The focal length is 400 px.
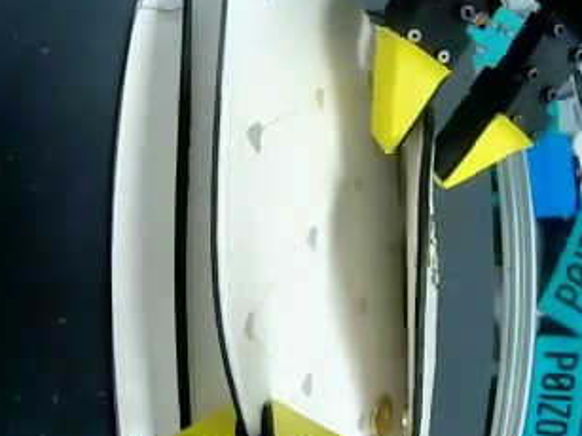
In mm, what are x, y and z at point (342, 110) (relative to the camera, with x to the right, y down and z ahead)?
(20, -41, 149)

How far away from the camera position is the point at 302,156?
0.128 meters

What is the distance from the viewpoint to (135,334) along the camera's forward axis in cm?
12.2

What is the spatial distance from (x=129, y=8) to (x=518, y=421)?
103.6 centimetres

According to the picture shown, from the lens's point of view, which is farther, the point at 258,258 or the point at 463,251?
the point at 463,251

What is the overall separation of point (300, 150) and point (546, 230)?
0.948 meters

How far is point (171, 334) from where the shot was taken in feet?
0.429

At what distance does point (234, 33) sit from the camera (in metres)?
0.102

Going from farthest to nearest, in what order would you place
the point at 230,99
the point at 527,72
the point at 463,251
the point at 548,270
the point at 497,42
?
the point at 497,42, the point at 548,270, the point at 463,251, the point at 527,72, the point at 230,99

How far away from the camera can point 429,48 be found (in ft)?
0.378

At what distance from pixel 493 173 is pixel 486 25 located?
5.569 ft

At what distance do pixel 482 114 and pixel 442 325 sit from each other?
0.746ft

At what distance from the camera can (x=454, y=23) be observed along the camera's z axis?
0.370 ft

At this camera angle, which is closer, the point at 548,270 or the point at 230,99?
the point at 230,99

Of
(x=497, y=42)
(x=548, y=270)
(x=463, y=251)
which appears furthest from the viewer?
(x=497, y=42)

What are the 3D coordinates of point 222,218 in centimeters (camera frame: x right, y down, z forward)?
(-1.7, 0.0, 9.8)

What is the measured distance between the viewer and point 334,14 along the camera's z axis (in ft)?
0.482

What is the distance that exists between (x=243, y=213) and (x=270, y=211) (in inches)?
0.46

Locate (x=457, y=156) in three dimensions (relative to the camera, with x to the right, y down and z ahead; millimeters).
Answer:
(65, -25, 145)

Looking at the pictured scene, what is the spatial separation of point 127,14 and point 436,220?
0.273 m

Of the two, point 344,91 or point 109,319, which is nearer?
point 109,319

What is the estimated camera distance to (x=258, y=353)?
10.7 centimetres

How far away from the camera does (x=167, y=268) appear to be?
134mm
